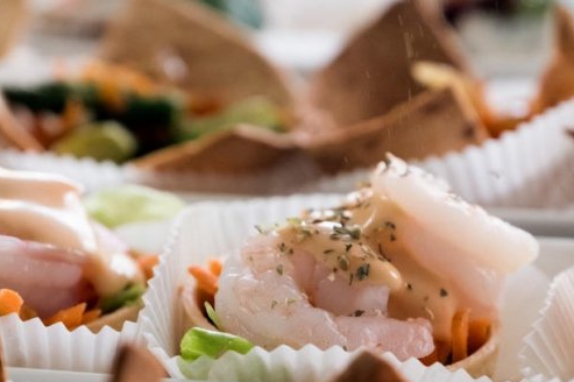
* **measured depth of the cooked shrimp at (12, 238):** 363 millimetres
* **the shrimp appetizer at (366, 276) camera range:** 348 millimetres
* **the spot at (397, 217) depth from viewpoint:** 355 millimetres
* **spatial distance the shrimp appetizer at (366, 276) to the cooked shrimp at (12, 238):** 65 millimetres
* **distance from the spot at (79, 341) to the spot at (397, 217):** 60 millimetres
* **sensor-to-spot at (79, 341) distance:** 353 millimetres
* **Distance (the spot at (47, 329), the spot at (207, 360)):** 31 millimetres
